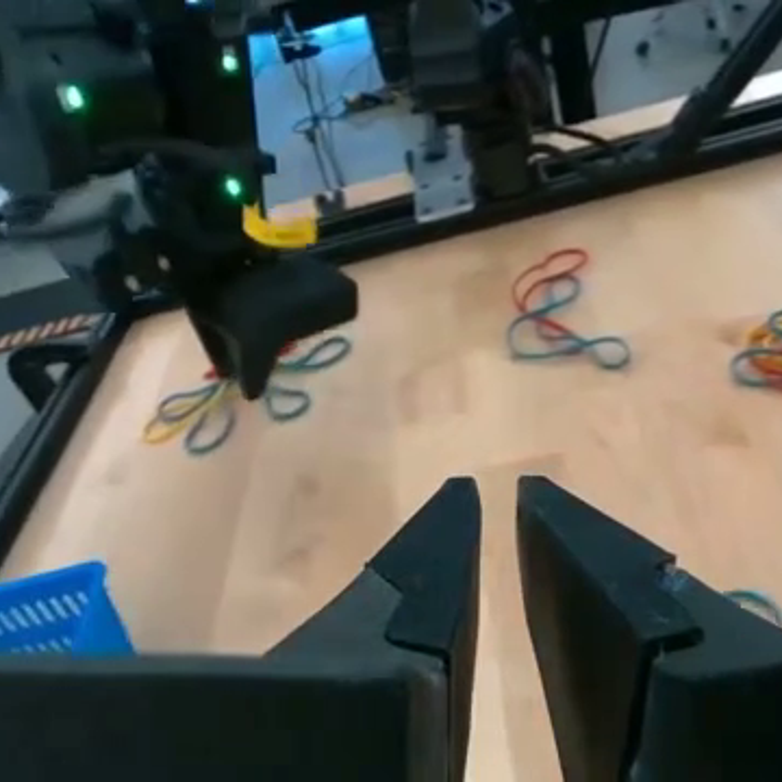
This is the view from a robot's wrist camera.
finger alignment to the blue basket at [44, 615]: left: 20cm and down: 15cm
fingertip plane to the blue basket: 18cm
